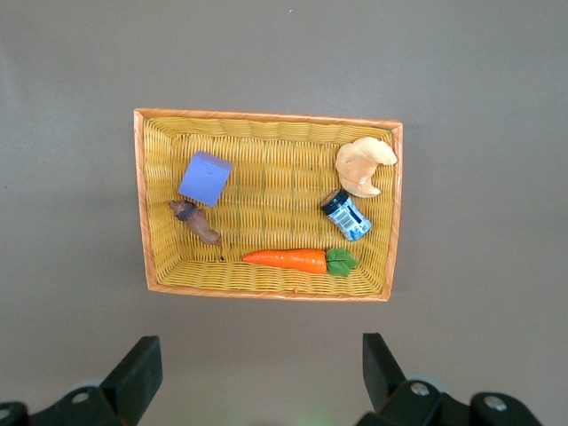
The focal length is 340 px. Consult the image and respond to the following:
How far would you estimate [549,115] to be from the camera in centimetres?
55.6

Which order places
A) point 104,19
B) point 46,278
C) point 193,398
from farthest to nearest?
point 193,398
point 46,278
point 104,19

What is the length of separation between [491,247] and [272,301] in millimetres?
398

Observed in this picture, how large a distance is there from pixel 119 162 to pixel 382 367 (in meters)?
0.567

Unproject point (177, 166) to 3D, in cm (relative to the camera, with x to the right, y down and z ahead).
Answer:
(-17.7, -7.9, 56.2)

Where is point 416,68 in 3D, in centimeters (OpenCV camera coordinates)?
(20.8, -23.2, 54.2)

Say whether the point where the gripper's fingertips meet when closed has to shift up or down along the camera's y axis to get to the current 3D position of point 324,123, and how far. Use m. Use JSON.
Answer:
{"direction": "up", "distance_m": 0.193}

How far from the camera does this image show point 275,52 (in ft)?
1.766

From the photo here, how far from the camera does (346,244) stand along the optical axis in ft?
1.934

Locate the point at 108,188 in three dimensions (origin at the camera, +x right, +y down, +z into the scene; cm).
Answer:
(-30.1, -4.4, 58.0)

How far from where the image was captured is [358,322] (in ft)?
2.055

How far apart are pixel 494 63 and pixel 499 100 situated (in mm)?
58

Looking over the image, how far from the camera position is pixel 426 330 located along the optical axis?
0.631 m

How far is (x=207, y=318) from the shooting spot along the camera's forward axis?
623 mm

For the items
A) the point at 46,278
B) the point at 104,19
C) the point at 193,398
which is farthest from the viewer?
the point at 193,398

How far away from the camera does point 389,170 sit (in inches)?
20.66

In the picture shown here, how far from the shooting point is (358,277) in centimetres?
58.1

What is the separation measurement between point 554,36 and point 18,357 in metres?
1.072

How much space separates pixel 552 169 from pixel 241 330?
60.6 cm

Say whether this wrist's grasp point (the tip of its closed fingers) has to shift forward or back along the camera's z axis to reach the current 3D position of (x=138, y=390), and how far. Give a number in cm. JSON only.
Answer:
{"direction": "back", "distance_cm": 3.8}

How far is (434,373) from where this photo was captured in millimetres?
648

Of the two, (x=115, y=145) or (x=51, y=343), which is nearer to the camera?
(x=115, y=145)

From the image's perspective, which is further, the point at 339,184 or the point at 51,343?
the point at 51,343

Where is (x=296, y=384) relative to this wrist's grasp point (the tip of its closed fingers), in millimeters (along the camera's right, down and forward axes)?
(31, 264, 486)

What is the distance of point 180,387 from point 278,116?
53.1cm

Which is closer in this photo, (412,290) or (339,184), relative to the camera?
(339,184)

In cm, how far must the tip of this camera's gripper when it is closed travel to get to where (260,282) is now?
40.6
